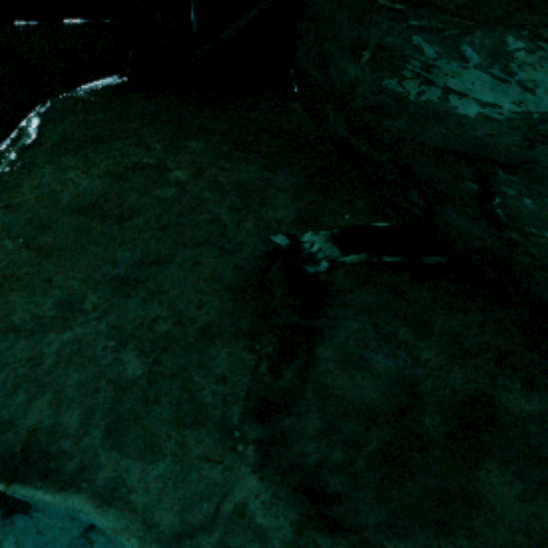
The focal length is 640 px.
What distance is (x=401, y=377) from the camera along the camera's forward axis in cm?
185

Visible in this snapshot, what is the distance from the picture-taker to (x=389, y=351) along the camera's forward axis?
1.93 meters

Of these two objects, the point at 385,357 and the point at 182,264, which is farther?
the point at 182,264

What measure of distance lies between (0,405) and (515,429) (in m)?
1.34

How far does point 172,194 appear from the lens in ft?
8.05

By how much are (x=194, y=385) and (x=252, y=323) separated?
0.90ft

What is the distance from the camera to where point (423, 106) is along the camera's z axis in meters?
2.07

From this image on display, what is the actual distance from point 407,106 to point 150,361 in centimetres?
116

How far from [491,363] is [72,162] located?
1.82 meters

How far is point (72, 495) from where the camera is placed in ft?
5.17

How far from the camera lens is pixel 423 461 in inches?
64.4

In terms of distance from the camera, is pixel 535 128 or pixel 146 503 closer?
pixel 146 503

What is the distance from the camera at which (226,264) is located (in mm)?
2155

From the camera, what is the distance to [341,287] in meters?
2.15

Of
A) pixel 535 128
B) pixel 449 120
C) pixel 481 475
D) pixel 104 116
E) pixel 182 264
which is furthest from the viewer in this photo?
pixel 104 116

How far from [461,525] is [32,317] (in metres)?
1.32

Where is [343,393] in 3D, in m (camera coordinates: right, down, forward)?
(0.18, 0.31, 1.80)

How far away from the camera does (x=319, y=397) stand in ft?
5.88

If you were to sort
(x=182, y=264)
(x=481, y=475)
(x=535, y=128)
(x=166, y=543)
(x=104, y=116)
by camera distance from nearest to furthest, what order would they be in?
(x=166, y=543) → (x=481, y=475) → (x=535, y=128) → (x=182, y=264) → (x=104, y=116)

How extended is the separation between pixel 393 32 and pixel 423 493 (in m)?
1.35

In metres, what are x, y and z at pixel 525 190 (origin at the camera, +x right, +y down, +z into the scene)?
(0.73, -0.26, 1.95)

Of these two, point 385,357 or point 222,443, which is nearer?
point 222,443

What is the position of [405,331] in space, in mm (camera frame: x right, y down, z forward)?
(379, 158, 1991)
